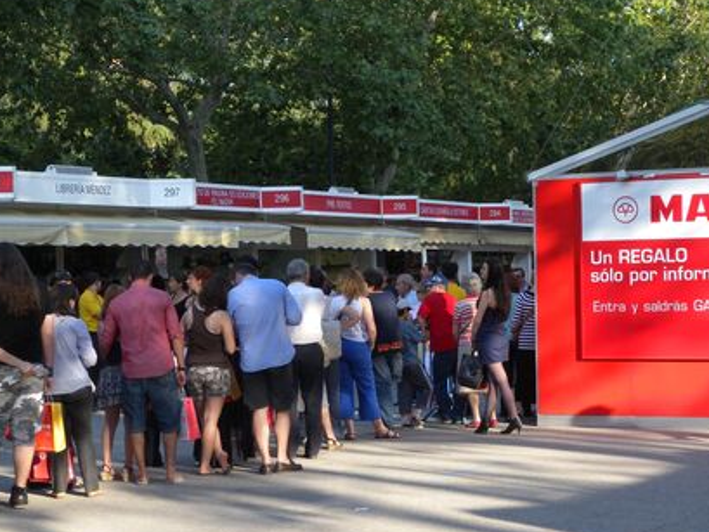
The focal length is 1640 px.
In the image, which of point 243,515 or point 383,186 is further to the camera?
point 383,186

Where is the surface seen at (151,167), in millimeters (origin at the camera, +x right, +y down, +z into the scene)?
(-5444, -2653, 44160)

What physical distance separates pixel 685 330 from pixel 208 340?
505 cm

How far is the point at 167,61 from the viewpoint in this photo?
114ft

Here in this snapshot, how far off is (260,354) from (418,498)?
2186 mm

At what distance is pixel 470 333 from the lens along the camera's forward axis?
52.4 feet

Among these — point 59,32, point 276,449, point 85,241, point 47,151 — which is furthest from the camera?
point 47,151

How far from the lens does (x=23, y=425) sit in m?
10.7

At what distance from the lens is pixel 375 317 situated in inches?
606

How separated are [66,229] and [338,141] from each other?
2061 cm

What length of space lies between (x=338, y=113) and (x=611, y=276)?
24.8 m

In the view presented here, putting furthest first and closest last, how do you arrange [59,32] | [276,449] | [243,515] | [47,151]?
1. [47,151]
2. [59,32]
3. [276,449]
4. [243,515]

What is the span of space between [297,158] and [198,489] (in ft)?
108

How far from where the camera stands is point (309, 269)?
559 inches

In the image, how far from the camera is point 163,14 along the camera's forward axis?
33.9m

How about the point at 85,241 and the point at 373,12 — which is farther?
the point at 373,12

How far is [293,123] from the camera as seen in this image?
4419cm

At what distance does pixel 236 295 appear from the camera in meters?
12.5

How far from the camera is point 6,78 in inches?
1403

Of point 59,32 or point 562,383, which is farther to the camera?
point 59,32

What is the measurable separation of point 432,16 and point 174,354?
31295 millimetres

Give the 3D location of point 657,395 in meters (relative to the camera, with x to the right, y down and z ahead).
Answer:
(2.85, 1.22, 15.36)

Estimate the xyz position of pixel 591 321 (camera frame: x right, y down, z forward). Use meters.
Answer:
(2.27, 0.53, 15.68)
